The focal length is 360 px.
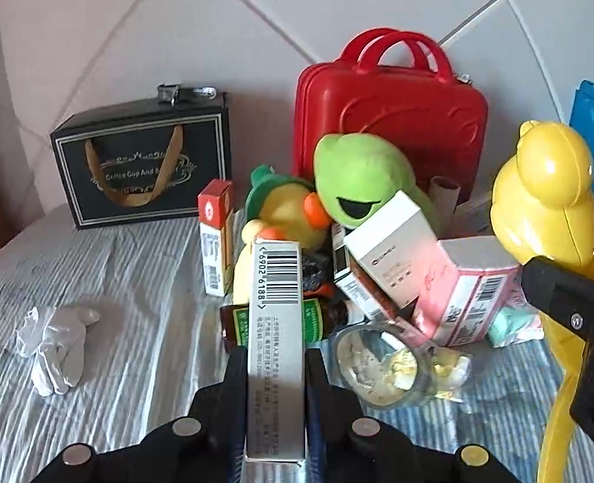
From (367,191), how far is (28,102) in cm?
60.2

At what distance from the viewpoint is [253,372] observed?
0.10m

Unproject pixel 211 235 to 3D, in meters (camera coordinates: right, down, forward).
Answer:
(-0.089, -0.007, 0.369)

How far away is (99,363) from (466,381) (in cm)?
39.3

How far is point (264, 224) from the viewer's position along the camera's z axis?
371mm

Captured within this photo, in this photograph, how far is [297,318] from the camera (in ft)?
0.36

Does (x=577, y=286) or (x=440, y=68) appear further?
(x=440, y=68)

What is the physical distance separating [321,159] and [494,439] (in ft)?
1.13

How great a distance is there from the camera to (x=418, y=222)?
0.32m

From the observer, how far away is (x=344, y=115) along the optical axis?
17.19 inches

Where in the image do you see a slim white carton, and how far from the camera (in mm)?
(275, 339), 105 mm

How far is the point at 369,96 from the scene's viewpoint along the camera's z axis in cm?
43.3

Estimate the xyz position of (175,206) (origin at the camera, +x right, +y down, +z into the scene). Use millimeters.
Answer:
(-188, -56, 538)

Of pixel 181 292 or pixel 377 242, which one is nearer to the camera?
pixel 377 242

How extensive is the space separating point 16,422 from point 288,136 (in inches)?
23.37

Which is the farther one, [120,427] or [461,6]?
[461,6]

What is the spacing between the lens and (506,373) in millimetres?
336

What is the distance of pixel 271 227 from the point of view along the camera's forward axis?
370 mm
